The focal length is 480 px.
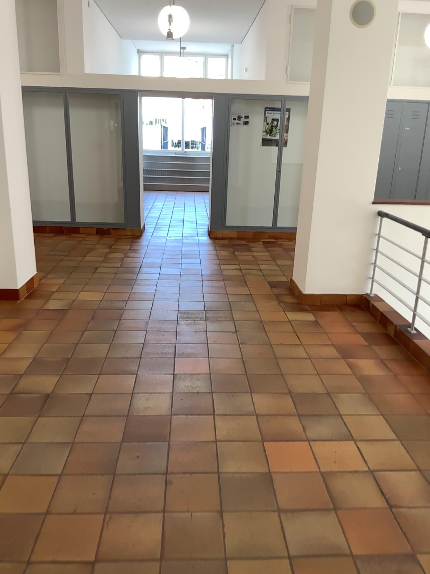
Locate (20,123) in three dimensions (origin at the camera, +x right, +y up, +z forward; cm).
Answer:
(-180, 146, 442)

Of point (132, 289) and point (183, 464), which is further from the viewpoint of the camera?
point (132, 289)

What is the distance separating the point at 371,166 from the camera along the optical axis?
4.38 metres

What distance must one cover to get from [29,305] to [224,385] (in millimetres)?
2215

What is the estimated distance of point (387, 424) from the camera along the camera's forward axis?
278 centimetres

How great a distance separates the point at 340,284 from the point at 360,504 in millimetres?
2803

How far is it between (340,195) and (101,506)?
3395mm

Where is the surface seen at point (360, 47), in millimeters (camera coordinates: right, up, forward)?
(1255, 2000, 4082)

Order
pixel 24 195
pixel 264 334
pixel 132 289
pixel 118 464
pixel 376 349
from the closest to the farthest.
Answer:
pixel 118 464, pixel 376 349, pixel 264 334, pixel 24 195, pixel 132 289

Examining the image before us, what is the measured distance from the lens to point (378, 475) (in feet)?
7.73

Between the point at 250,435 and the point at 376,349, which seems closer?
the point at 250,435

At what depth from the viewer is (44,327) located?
13.0 ft

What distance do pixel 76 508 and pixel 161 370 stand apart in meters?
1.34

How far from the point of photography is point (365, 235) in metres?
4.61

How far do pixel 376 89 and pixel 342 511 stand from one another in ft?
11.5

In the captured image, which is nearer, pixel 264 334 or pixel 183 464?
pixel 183 464

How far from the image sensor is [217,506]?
6.97 feet

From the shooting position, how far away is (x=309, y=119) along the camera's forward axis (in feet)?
14.1

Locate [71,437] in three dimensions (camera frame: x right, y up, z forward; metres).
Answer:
(-0.77, -0.84, 2.56)

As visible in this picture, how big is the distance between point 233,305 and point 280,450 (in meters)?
2.25

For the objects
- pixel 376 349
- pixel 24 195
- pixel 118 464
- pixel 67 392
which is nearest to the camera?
pixel 118 464

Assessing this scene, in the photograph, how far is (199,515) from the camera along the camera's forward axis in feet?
6.80

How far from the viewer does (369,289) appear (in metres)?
4.74
